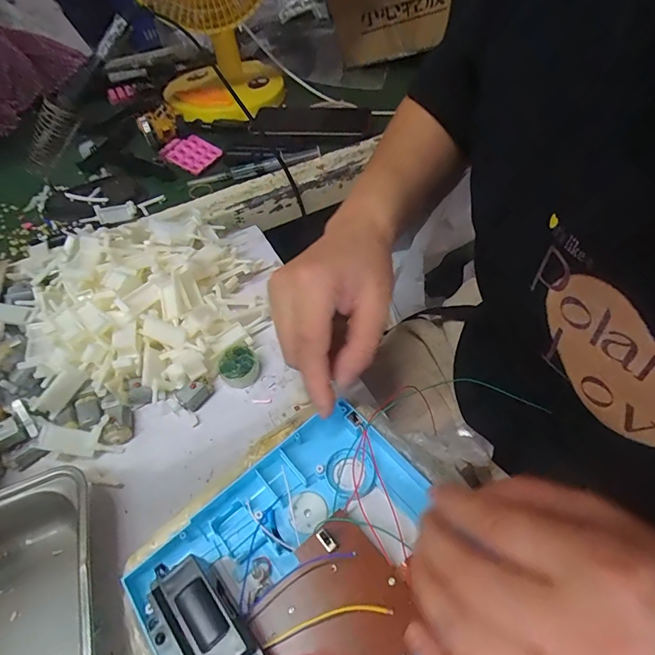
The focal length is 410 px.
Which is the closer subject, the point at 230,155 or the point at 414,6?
the point at 230,155

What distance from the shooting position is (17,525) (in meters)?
0.274

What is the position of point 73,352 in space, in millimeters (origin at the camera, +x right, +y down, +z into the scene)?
(-202, 20, 325)

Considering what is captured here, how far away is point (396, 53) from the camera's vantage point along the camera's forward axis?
694mm

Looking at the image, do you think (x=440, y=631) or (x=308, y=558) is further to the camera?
(x=308, y=558)

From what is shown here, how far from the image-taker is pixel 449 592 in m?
0.168

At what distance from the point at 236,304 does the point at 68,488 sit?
0.641 ft

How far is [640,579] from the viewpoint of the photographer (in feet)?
0.468

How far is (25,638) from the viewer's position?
0.242 m

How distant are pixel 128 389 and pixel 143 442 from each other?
0.043 meters

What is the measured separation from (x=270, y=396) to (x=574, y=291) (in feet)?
0.747

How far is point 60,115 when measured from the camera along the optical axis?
1.432 ft

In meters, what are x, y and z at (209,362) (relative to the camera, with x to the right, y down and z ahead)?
(-0.100, 0.030, 0.346)

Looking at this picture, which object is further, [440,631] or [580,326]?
[580,326]

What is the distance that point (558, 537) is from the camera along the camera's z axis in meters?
0.157

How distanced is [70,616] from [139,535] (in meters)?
0.054

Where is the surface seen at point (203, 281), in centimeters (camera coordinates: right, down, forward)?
(-11.8, -4.4, 38.9)

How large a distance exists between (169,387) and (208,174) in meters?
0.313

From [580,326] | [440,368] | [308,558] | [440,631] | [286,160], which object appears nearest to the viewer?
[440,631]

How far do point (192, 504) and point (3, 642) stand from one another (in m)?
0.135

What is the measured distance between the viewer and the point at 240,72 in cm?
70.4

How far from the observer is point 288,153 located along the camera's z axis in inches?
21.14

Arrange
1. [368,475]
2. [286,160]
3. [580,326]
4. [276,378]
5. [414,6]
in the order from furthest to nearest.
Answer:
[414,6] → [286,160] → [276,378] → [368,475] → [580,326]
